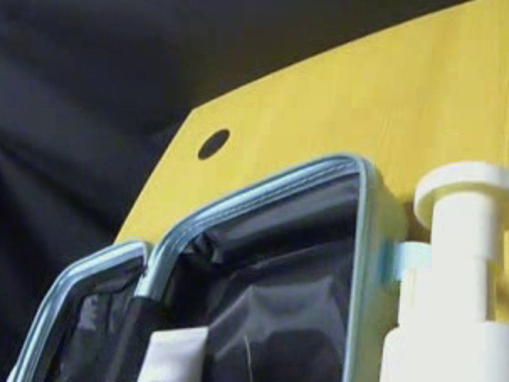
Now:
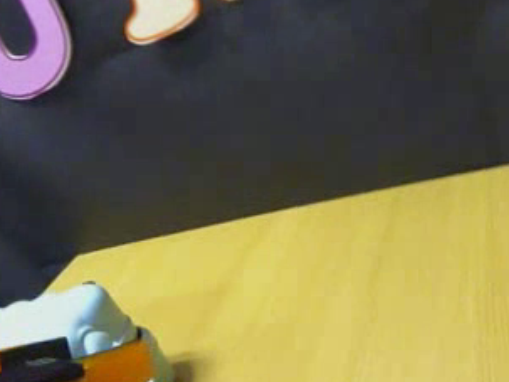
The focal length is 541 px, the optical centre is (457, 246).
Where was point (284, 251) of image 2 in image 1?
[502, 46]
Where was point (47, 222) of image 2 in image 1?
[151, 75]
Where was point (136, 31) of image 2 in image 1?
out of view
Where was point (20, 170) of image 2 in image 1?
[107, 25]
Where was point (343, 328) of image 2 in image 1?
out of view
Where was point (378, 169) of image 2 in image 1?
out of view
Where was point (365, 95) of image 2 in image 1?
out of view
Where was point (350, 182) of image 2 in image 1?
out of view
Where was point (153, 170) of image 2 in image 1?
out of view
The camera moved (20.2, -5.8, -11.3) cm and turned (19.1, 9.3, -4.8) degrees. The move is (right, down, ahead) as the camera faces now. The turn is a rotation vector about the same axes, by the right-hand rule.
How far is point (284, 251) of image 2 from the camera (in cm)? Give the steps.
Match in image 1: (502, 46)
Lens distortion: too large to triangulate
Estimated depth ≈ 70.9 cm
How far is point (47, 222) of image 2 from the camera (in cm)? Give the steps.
Match in image 1: (151, 75)
Lens distortion: too large to triangulate
Estimated depth ≈ 84.2 cm
